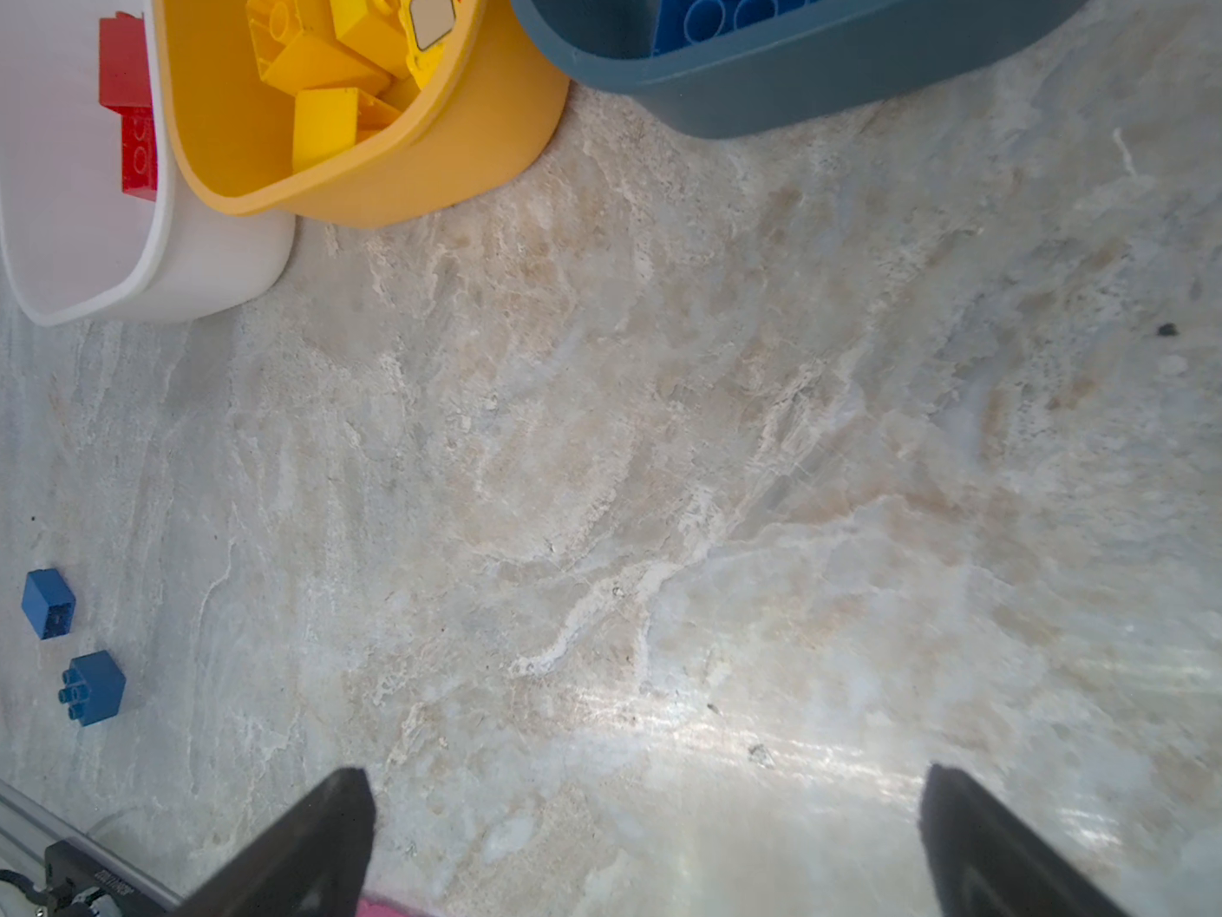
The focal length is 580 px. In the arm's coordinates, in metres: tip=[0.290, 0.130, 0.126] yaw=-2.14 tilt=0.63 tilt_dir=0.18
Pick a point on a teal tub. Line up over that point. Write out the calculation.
Teal tub: at (805, 75)
Going straight down, the gripper lands at: (791, 621)
Offset right in the image ≈ 0.013 m
Offset up in the image ≈ 0.140 m
Image right, in the arm's axes = (cos(yaw), sin(yaw)) = (cos(-2.14), sin(-2.14)) = (-0.539, -0.842)
Image up, in the arm's axes = (-sin(yaw), cos(yaw)) = (0.842, -0.539)
Move = offset right × image right + offset up × image up = 0.013 × (-0.539, -0.842) + 0.140 × (0.842, -0.539) = (0.111, -0.086) m
Goal = tip + move = (0.290, 0.130) + (0.111, -0.086) = (0.401, 0.044) m
Distance to move = √(0.111² + (-0.086)²) = 0.140 m
Lined up before moving (within 0.02 m)? 0.140 ≥ 0.02, so no
